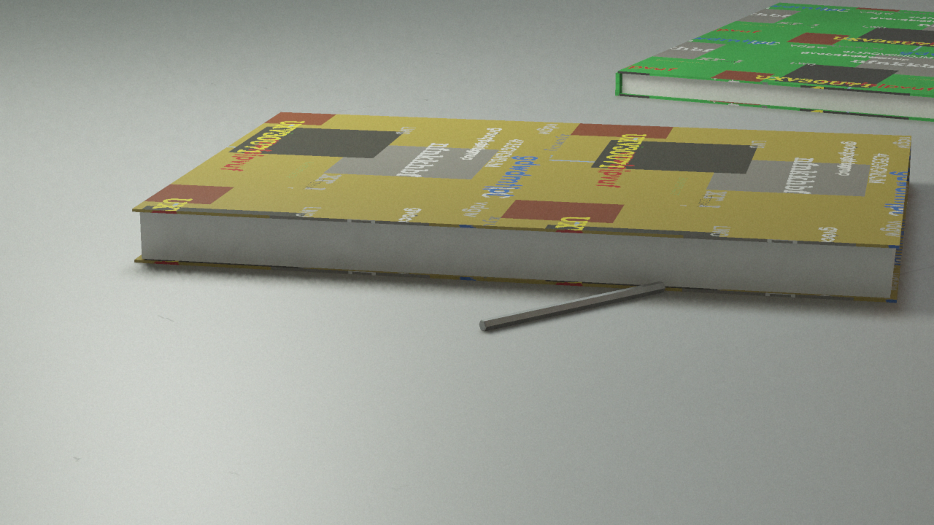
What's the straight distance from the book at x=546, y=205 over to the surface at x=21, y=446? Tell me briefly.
Roughly 224mm in a straight line.
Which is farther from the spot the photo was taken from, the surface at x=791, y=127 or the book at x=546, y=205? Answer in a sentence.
I think the surface at x=791, y=127.
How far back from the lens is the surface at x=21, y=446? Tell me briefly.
Depth: 547mm.
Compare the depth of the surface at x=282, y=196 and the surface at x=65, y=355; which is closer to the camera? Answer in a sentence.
The surface at x=65, y=355 is in front.
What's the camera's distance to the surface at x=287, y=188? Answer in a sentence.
It's roughly 739mm from the lens.
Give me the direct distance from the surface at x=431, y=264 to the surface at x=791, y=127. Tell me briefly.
Estimated: 275mm.
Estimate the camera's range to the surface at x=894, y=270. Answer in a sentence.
I'd estimate 698mm.
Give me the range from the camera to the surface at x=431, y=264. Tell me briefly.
696mm or so.
